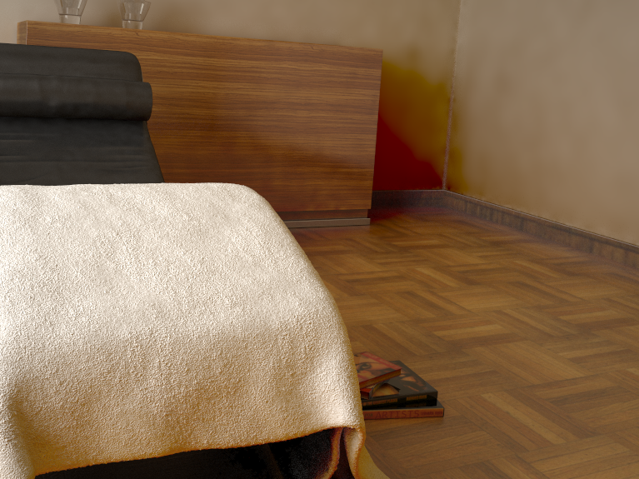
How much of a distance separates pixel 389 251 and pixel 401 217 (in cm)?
81

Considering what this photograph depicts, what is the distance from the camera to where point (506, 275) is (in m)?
3.04

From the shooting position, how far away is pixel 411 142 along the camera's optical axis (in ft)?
14.2

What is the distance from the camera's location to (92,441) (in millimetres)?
1116

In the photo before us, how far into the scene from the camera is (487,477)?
5.04 feet

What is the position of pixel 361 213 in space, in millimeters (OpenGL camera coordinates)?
(214, 134, -3793)

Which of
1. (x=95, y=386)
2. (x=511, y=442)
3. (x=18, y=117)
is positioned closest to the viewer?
(x=95, y=386)

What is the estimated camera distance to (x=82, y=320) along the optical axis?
1145mm

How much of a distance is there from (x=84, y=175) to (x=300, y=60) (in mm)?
1512

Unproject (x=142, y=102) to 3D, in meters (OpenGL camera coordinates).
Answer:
(-0.58, 0.45, -2.36)

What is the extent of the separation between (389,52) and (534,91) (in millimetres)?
842

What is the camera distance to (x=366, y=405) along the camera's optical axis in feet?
5.71

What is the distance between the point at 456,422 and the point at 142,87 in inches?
55.8

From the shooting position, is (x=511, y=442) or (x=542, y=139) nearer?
(x=511, y=442)

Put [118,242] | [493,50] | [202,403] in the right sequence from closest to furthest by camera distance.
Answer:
[202,403], [118,242], [493,50]

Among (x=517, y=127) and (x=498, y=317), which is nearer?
(x=498, y=317)

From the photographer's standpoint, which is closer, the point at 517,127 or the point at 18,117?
the point at 18,117

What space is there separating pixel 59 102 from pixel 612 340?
74.1 inches

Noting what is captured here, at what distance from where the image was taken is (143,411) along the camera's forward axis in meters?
1.13

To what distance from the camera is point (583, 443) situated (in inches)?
67.2

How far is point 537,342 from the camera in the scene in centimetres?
231

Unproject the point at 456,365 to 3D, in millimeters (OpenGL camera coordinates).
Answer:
(375, -341, -2085)

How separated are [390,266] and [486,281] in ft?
1.27
